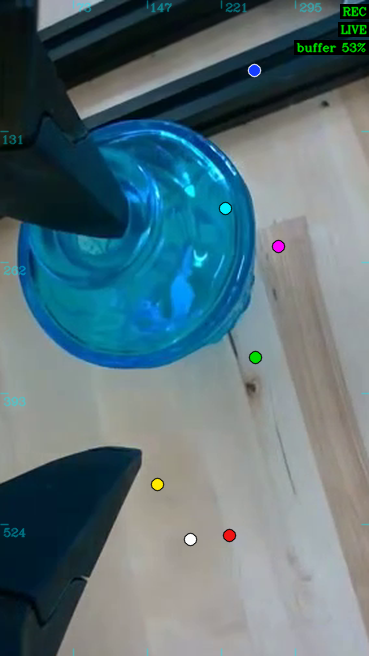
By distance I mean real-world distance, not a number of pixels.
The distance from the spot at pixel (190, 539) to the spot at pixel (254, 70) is 20.2cm.
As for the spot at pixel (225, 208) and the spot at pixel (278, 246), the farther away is the spot at pixel (278, 246).
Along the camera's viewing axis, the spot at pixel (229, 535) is 17.5cm out.
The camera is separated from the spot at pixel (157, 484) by 18.5cm.
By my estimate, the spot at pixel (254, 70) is 17.7cm from the camera.
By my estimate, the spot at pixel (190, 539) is 18.0cm from the camera.
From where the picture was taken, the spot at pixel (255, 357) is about 17.8cm away.
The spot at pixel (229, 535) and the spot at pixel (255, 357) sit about 7.4cm from each other.
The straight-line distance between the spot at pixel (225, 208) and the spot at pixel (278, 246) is 6.6cm.
